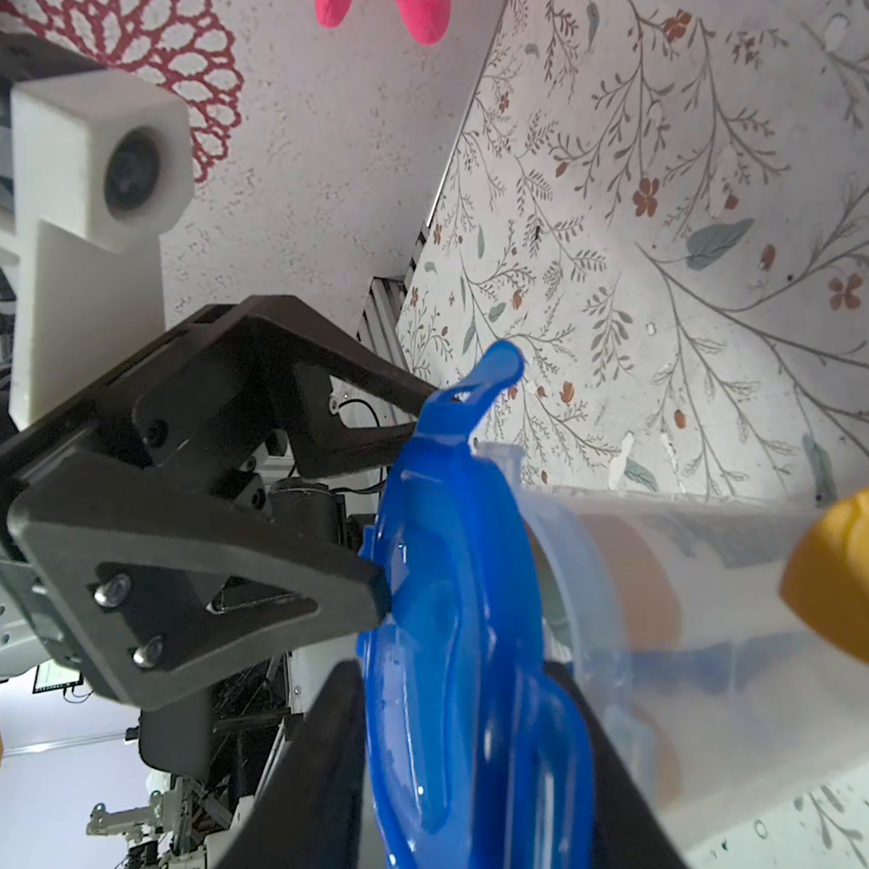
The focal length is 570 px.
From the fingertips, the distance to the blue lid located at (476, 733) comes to 0.9 centimeters.
